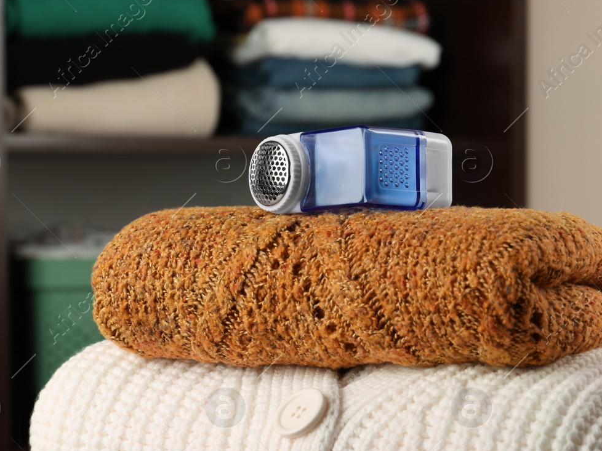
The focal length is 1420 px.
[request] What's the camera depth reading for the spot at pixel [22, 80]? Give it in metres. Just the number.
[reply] 1.93
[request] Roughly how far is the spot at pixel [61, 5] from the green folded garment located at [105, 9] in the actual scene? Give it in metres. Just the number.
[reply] 0.06
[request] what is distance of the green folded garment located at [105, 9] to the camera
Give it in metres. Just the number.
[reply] 1.94
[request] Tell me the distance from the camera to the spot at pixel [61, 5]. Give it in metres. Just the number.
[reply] 1.92
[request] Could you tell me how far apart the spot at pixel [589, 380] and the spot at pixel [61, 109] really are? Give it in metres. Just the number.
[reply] 1.05
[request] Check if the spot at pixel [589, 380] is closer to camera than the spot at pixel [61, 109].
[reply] Yes
